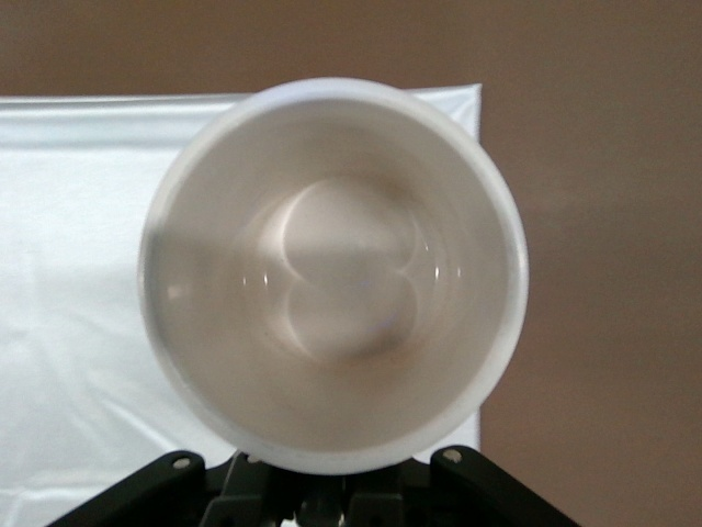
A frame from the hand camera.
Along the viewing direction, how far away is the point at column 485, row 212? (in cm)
Its depth is about 10.9 centimetres.
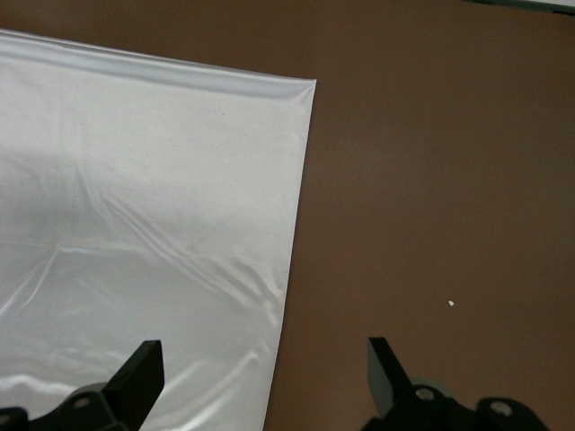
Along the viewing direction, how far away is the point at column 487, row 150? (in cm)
Its depth is about 48.9 centimetres.
